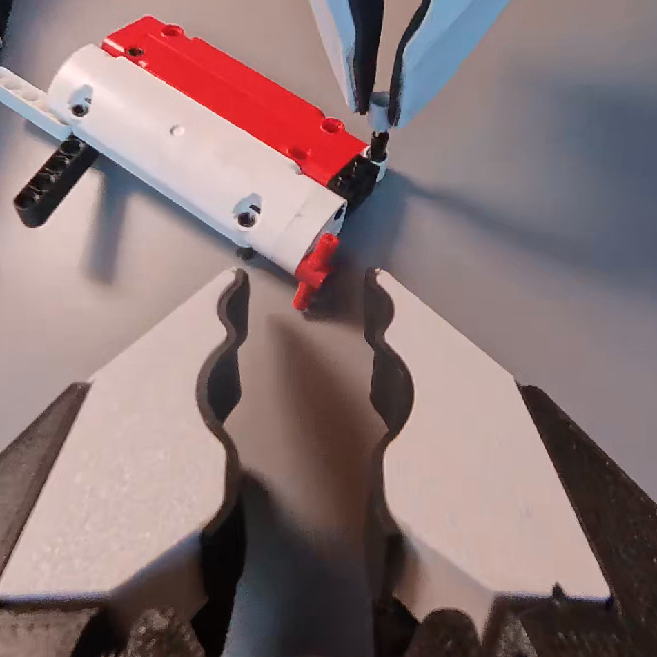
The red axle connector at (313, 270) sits 14.8 cm from the camera.
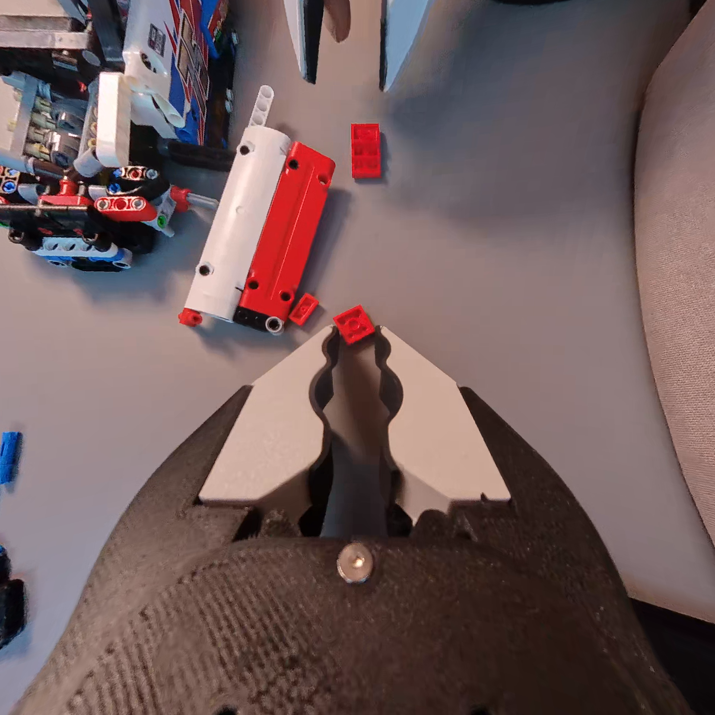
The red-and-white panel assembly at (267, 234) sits 14.7 cm from the camera.
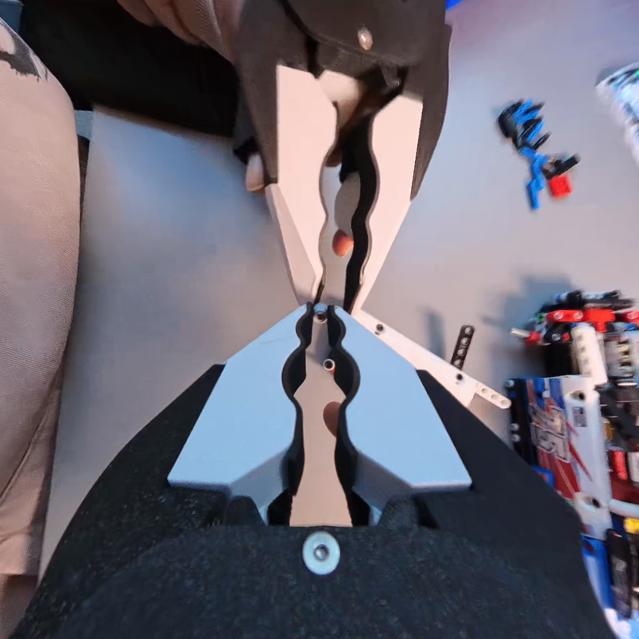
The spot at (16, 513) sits 17.3 cm from the camera.
